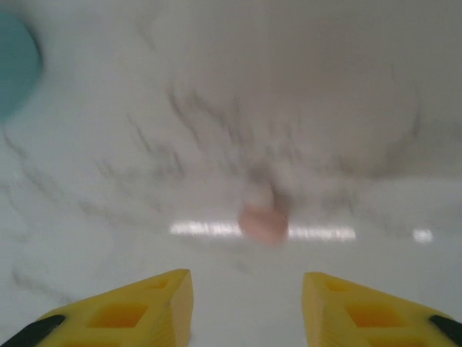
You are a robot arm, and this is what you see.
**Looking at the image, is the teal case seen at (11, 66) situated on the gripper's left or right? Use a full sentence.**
To reach the teal case seen at (11, 66), the hand has to go left.

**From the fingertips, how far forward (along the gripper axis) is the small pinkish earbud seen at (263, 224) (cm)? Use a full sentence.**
The forward offset of the small pinkish earbud seen at (263, 224) from the gripper's fingertips along the gripper's pointing direction is 3.0 cm.

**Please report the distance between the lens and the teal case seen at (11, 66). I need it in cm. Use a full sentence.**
The teal case seen at (11, 66) has a depth from the camera of 11.7 cm.

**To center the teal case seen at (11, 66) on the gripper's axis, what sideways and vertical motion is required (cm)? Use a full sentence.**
To center the teal case seen at (11, 66) on the tool axis, the gripper moves 9.4 cm to the left and 5.7 cm up.

